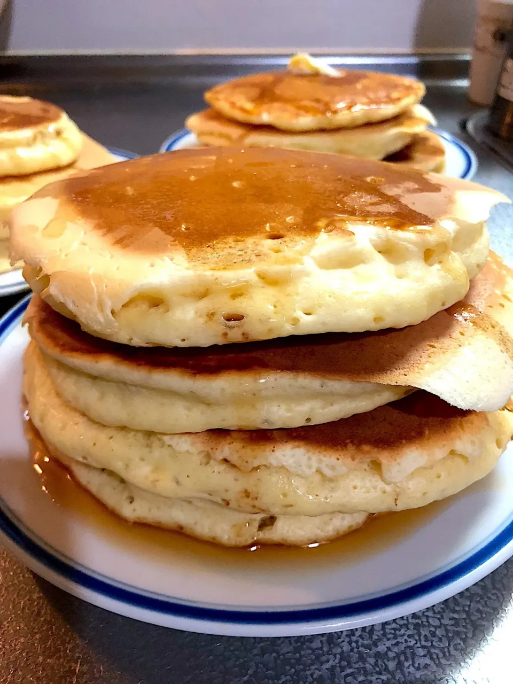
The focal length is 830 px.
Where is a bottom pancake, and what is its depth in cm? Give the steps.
Position in the image: (212, 515)
Edge pixels: (75, 477), (359, 527)
Span in the image = sqrt((359 - 75)^2 + (527 - 477)^2) = 288 px
Actual span ≈ 9.0 cm
Distance = focal length * actual span / span in the image = 830 * 9.0 / 288 = 25.9 cm
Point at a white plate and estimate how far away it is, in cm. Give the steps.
Position in the image: (452, 144)
Edge pixels: (165, 141), (476, 161)
Span in the image = sqrt((476 - 165)^2 + (161 - 141)^2) = 312 px
Actual span ≈ 20.0 cm
Distance = focal length * actual span / span in the image = 830 * 20.0 / 312 = 53.2 cm
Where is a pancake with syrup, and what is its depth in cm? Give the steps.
Position in the image: (249, 247)
Edge pixels: (14, 250), (486, 240)
Span in the image = sqrt((486 - 14)^2 + (250 - 240)^2) = 472 px
Actual span ≈ 14.0 cm
Distance = focal length * actual span / span in the image = 830 * 14.0 / 472 = 24.6 cm
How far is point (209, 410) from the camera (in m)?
0.246
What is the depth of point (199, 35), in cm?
68.7
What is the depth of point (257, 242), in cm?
24.2
